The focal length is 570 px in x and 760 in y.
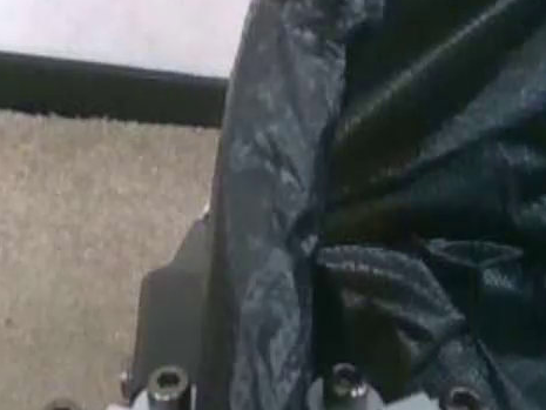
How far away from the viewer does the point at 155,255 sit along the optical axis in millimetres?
554

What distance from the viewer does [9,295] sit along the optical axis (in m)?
0.482

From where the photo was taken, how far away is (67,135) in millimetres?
587

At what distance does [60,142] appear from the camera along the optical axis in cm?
57.9

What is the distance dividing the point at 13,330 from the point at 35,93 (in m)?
0.203

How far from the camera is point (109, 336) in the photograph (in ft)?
1.637

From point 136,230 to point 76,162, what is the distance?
87 mm

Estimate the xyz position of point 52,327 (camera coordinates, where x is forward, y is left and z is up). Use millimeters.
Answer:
(483, 196, -81)

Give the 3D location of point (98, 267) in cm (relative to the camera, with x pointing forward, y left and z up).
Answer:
(52.7, 16.7, -4.5)

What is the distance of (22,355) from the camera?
462 mm

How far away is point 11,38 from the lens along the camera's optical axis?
529 millimetres

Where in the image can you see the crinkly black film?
[281,249]

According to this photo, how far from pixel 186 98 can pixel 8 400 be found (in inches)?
11.90

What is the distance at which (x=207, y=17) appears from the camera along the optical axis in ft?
1.869

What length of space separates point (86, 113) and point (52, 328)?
199 millimetres
